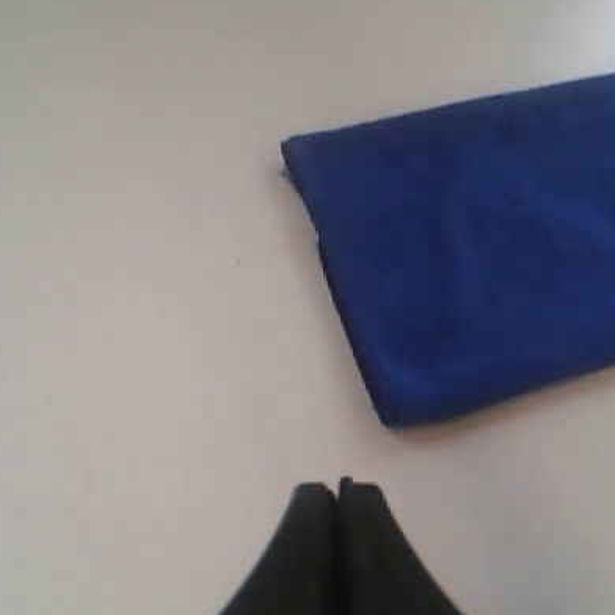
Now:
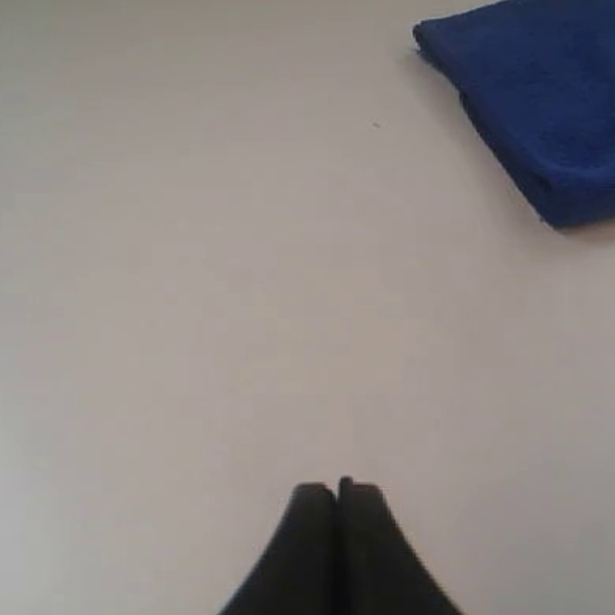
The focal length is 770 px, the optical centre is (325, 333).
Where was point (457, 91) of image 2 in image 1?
[316, 236]
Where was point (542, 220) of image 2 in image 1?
[375, 411]
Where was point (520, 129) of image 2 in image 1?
[366, 309]
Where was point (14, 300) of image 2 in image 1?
out of view
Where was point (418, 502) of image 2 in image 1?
out of view
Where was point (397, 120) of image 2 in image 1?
[260, 259]
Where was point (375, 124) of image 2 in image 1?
[239, 261]
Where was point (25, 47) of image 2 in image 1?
out of view
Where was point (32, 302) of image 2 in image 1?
out of view
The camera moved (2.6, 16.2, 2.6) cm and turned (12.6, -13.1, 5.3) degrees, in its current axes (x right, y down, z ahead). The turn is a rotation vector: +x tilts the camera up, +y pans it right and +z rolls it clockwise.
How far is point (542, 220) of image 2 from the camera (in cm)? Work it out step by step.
In image 1: (375, 411)
Lens distortion: small
Without the rotation = (375, 411) rotated by (-12.6, 13.1, -5.3) degrees = (582, 583)
Shift in y = 583 - 220 = 363 px
Pixels from centre = 583 - 333 = 250 px
Depth = (focal length · move down - pixels from centre · move ahead) / shift = (770 · 16.2 - 250 · 2.6) / 363 = (12474 - 650) / 363 = 11824 / 363 = 32.6 cm
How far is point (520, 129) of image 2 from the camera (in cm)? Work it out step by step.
In image 1: (366, 309)
Lens distortion: small
Without the rotation = (366, 309) rotated by (-12.6, 13.1, -5.3) degrees = (556, 471)
Shift in y = 471 - 129 = 342 px
Pixels from centre = 471 - 333 = 138 px
Depth = (focal length · move down - pixels from centre · move ahead) / shift = (770 · 16.2 - 138 · 2.6) / 342 = (12474 - 358.8) / 342 = 12115.2 / 342 = 35.4 cm
